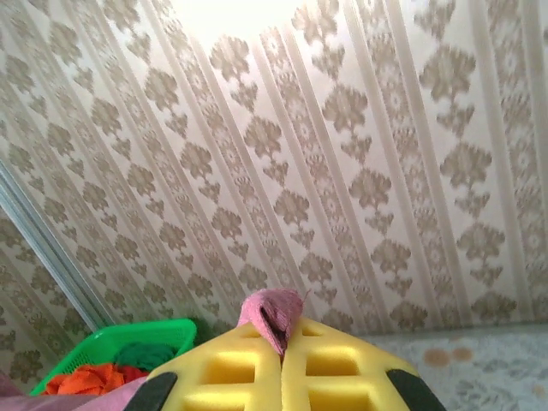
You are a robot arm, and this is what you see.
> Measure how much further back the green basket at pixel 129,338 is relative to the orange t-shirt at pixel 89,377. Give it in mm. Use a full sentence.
The green basket at pixel 129,338 sits deeper in the scene than the orange t-shirt at pixel 89,377, by 208 millimeters.
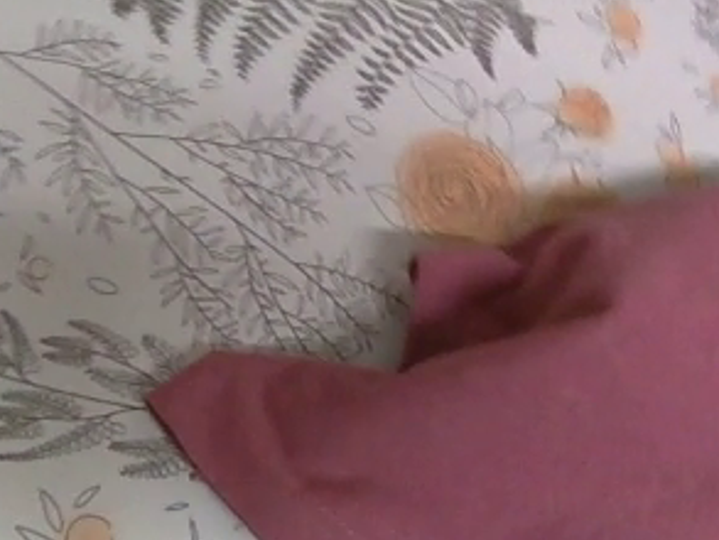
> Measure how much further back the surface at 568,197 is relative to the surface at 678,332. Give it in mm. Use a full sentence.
The surface at 568,197 sits deeper in the scene than the surface at 678,332, by 50 millimeters.
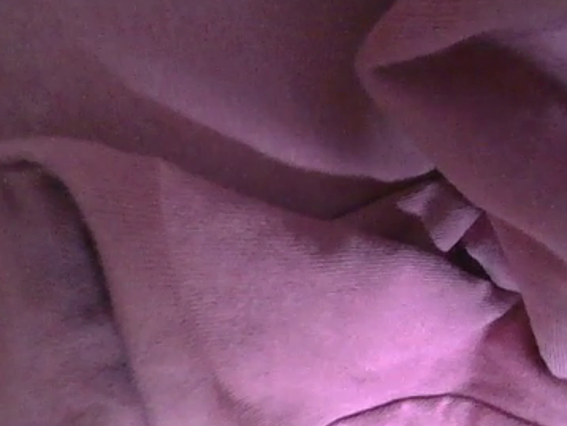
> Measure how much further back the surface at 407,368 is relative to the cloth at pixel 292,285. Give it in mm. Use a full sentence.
The surface at 407,368 sits deeper in the scene than the cloth at pixel 292,285, by 25 millimeters.
